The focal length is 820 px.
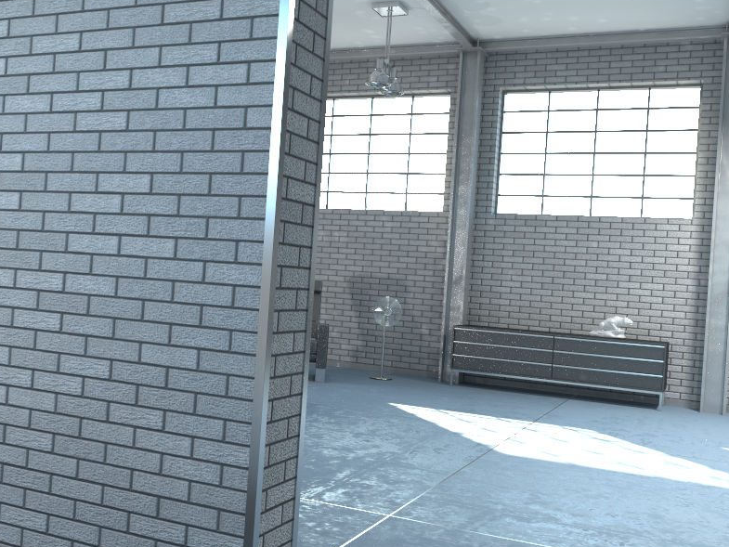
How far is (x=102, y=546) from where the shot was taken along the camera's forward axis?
280 cm

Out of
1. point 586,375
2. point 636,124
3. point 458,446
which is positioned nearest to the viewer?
point 458,446

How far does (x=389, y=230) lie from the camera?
10.3 meters

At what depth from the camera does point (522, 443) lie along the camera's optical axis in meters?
6.13

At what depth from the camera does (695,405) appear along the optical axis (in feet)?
29.0

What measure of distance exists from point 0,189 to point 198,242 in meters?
0.91

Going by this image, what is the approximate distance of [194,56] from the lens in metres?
2.72

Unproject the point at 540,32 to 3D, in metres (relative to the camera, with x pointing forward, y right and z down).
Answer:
(9.21, 1.94, -2.68)

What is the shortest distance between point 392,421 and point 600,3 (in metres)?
4.64

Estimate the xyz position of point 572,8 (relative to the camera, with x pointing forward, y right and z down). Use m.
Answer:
(8.40, 2.10, -2.67)

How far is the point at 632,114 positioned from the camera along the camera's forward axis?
9.38 m

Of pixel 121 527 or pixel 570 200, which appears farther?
pixel 570 200

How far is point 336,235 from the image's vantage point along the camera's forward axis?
1054 centimetres

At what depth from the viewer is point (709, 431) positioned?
24.2 feet

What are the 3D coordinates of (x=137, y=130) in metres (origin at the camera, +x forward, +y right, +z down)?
(2.80, -0.78, -0.49)

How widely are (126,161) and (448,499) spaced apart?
8.40ft

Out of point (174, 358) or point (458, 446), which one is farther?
point (458, 446)

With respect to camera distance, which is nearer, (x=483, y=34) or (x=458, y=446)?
(x=458, y=446)

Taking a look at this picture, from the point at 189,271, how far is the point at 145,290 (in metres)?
0.19

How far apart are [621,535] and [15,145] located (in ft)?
10.5

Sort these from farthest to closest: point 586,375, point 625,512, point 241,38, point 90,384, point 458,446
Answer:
point 586,375 → point 458,446 → point 625,512 → point 90,384 → point 241,38

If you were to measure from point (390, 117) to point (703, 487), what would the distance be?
21.5 feet

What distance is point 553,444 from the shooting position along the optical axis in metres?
6.19
